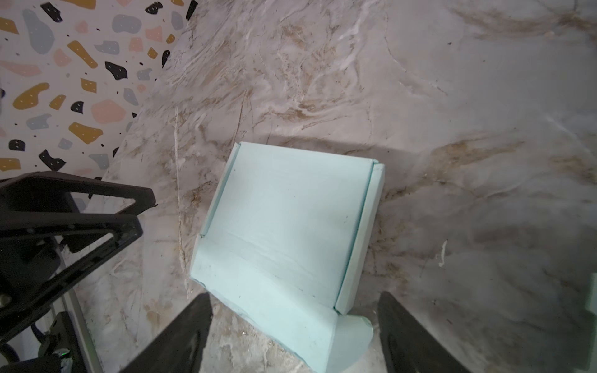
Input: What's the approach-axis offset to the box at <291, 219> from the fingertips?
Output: 79 millimeters.
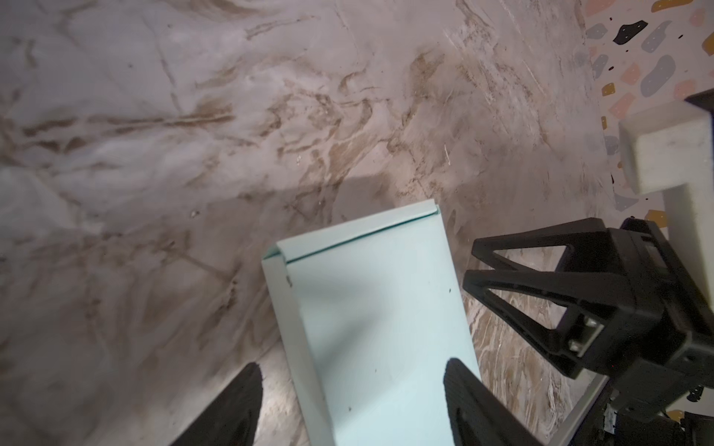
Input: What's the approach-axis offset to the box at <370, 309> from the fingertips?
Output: 32 millimeters.
